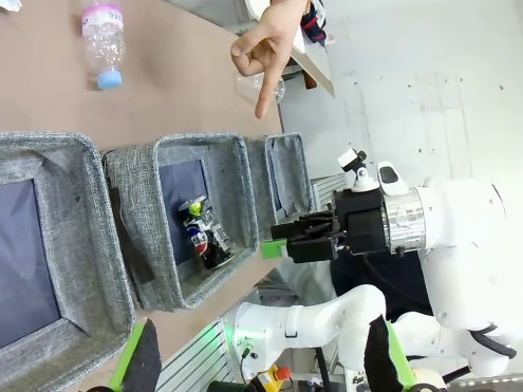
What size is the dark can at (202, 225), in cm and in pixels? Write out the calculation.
True size ~ 11.1 cm
Endpoints: (189, 200), (221, 263)
Size in pixels = sqrt((221 - 189)**2 + (263 - 200)**2) = 71 px
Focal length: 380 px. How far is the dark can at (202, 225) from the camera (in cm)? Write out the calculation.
Depth = focal length * true size / size in pixels = 380 * 11.1 / 71 = 59.4 cm
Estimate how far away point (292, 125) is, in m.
3.678
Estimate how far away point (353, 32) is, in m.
3.178
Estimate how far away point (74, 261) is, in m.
0.403
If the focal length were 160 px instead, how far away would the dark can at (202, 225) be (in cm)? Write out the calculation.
Depth = focal length * true size / size in pixels = 160 * 11.1 / 71 = 25.0 cm
